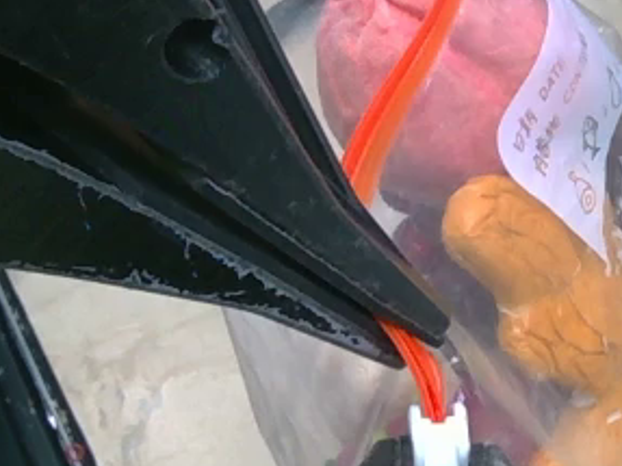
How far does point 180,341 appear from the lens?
0.46m

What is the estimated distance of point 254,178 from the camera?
0.13 metres

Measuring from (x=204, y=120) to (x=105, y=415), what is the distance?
0.35 meters

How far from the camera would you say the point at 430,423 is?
14.8 centimetres

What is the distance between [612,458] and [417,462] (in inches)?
5.71

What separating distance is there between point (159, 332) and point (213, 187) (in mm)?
341

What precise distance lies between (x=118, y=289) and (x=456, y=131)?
1.004 ft

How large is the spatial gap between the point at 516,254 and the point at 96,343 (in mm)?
297

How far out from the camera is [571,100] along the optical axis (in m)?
0.23

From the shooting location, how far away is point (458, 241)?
20.9 cm

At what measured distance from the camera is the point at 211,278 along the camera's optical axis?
0.457ft

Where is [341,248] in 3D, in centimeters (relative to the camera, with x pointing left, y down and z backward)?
(-0.5, 0.2, -14.5)

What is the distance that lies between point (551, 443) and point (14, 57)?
0.615ft

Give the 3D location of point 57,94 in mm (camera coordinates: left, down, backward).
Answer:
(29, -16, -114)

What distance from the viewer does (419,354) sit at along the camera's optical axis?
6.29 inches

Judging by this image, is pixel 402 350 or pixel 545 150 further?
pixel 545 150

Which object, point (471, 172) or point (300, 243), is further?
point (471, 172)

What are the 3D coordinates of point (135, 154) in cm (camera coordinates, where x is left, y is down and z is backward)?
(2.2, -1.0, -12.5)

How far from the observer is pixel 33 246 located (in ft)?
0.40

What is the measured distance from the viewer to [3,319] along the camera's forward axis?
0.49m
